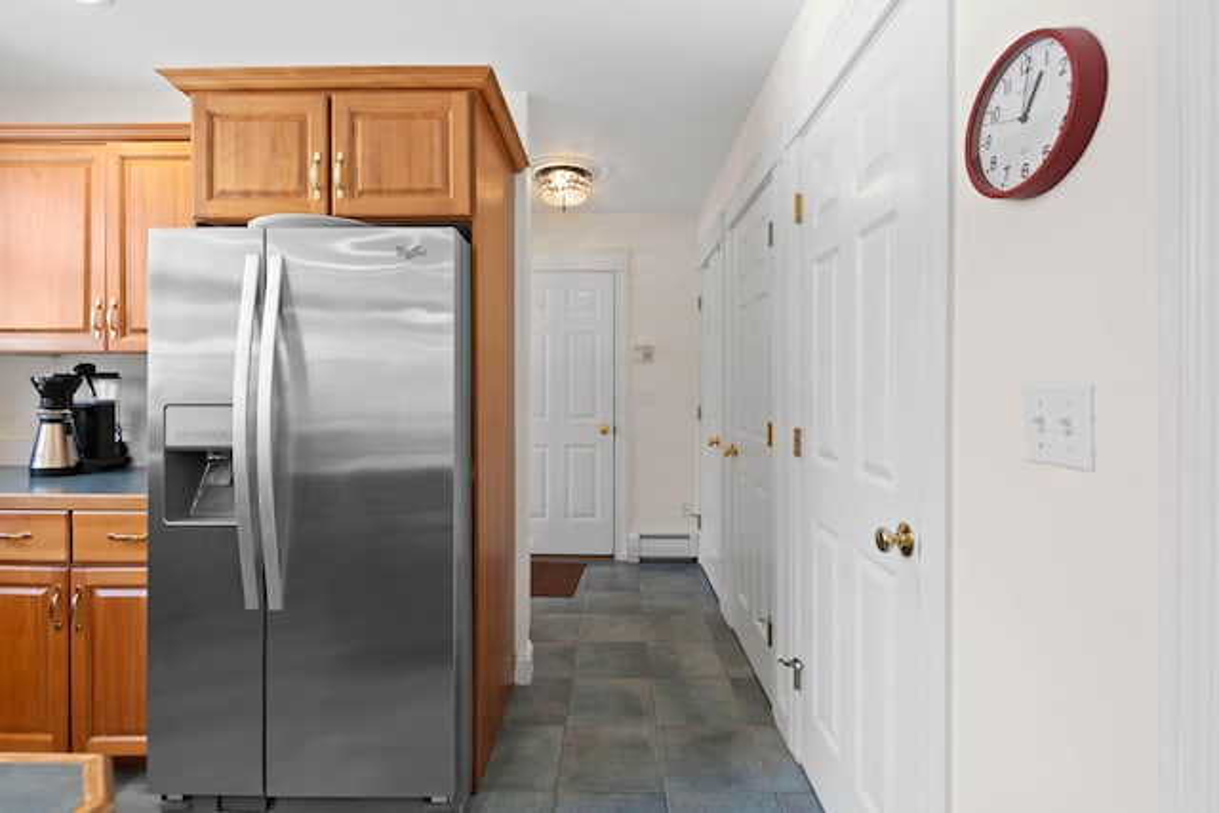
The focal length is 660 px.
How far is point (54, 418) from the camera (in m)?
2.40
